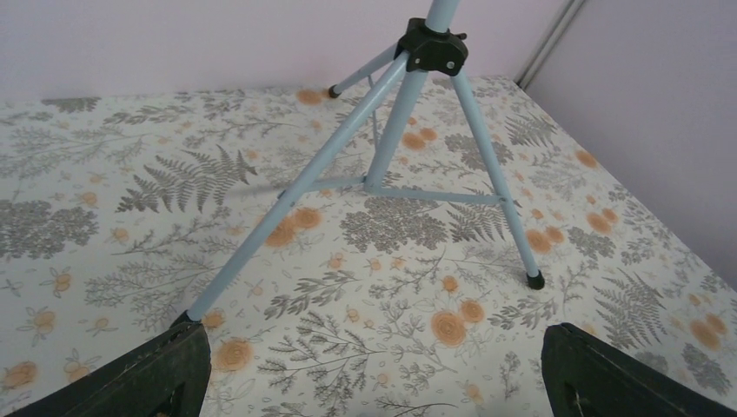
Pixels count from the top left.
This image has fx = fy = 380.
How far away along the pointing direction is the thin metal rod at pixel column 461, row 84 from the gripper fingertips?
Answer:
10.5 in
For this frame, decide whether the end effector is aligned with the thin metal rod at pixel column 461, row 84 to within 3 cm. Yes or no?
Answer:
no
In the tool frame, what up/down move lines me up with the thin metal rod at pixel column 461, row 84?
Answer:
1.2 in up
